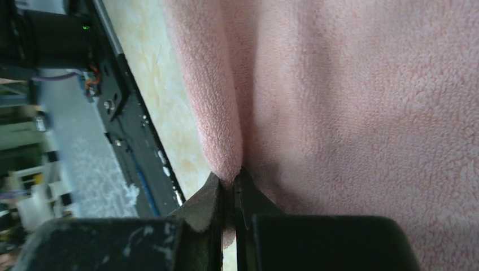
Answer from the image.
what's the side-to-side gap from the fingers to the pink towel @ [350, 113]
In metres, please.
right 0.050 m
